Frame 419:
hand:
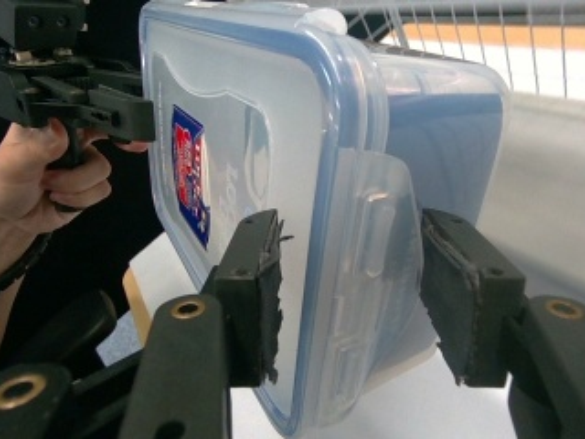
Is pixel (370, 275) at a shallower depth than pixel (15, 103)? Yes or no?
yes

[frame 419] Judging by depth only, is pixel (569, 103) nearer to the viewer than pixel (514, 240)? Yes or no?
no

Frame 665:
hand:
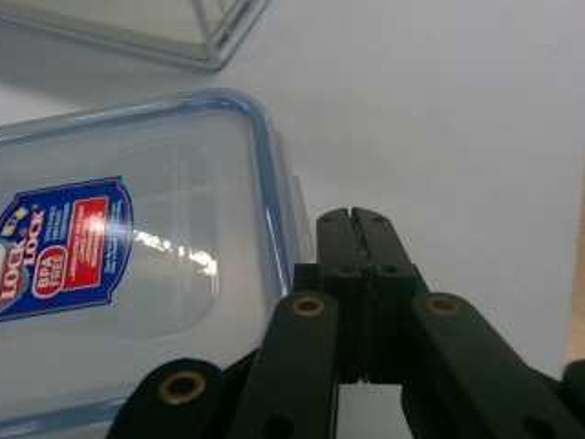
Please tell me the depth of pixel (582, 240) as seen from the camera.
14.9 cm

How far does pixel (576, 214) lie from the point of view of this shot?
14.9 cm

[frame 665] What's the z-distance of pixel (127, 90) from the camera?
20.2 cm

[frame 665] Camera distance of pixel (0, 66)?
22.1 cm

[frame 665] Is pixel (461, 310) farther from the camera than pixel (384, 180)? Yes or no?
no

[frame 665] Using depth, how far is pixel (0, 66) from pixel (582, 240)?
29.4 cm

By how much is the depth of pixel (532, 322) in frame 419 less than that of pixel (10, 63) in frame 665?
15.7 cm

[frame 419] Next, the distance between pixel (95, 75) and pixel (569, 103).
37.1 cm

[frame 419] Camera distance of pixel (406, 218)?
9.8 cm

